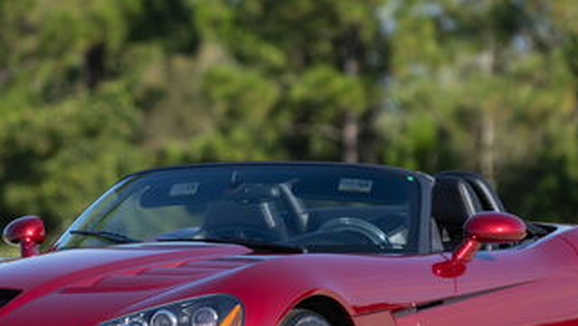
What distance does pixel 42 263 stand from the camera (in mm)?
16160

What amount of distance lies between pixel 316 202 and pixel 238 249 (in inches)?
55.4

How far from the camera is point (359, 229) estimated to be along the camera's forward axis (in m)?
17.5

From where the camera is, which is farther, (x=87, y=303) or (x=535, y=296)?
(x=535, y=296)

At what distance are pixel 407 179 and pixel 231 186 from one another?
0.81m

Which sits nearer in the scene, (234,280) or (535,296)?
(234,280)

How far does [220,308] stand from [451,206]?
426 cm

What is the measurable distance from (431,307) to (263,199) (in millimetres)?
1165

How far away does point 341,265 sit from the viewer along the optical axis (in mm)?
16076

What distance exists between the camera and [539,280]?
1822 cm

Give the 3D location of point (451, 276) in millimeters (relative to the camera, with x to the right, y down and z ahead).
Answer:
(637, 446, 17132)

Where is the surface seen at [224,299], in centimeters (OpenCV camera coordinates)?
(-22, 47, 1495)

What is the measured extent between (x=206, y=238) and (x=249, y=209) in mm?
423

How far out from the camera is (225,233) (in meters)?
17.2

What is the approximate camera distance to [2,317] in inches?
597

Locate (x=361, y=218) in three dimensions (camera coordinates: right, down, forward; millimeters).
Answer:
(292, 227, 17689)

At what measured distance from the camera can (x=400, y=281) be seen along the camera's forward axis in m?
16.5

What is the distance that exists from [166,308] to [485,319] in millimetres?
2717

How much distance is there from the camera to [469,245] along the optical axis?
17.5m

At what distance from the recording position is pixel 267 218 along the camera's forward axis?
1737cm
